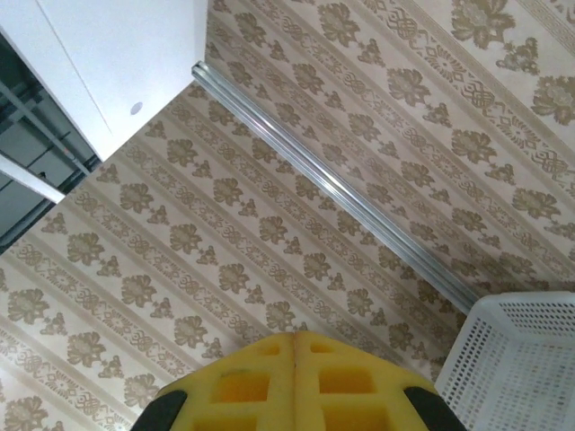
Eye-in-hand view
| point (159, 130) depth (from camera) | 0.78 meters |
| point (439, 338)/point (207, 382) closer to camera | point (207, 382) |
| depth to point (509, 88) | 0.42 meters |
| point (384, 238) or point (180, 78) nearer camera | point (384, 238) |
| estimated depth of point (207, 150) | 0.81 meters |
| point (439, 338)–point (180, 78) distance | 3.24 meters |
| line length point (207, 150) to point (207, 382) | 0.78 meters |
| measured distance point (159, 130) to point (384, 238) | 0.59 meters |
